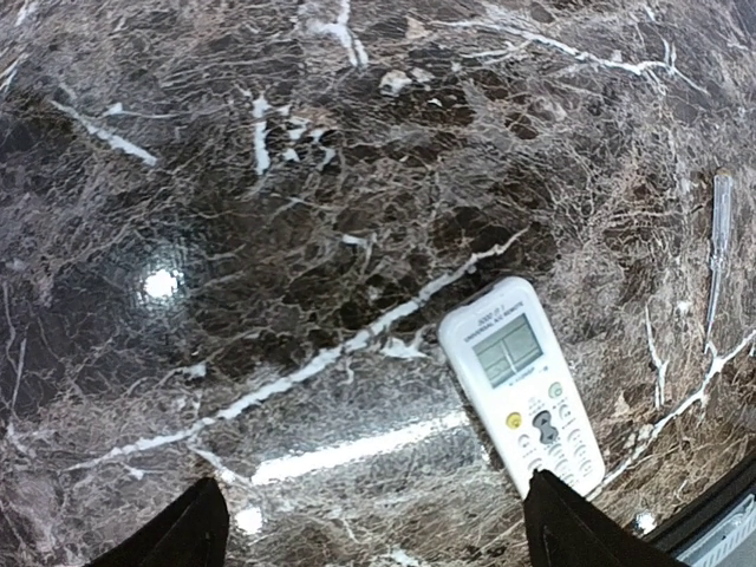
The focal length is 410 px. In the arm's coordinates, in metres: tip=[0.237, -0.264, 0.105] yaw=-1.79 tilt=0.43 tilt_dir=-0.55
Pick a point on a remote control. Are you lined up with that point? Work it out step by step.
Remote control: at (500, 343)
Where the gripper would land: (347, 399)
Error right in the image ≈ 0.065 m
Error up in the image ≈ 0.027 m
Image right, in the arm's axes = (cos(yaw), sin(yaw)) = (cos(-1.79), sin(-1.79)) = (-0.217, -0.976)
Image up, in the arm's axes = (-sin(yaw), cos(yaw)) = (0.976, -0.217)
Move = error right × image right + error up × image up = 0.065 × (-0.217, -0.976) + 0.027 × (0.976, -0.217) = (0.012, -0.069) m
Target = tip + move = (0.237, -0.264) + (0.012, -0.069) = (0.249, -0.333) m
Distance to move = √(0.012² + (-0.069)²) = 0.070 m
Lined up (within 0.02 m)? 0.070 ≥ 0.02, so no
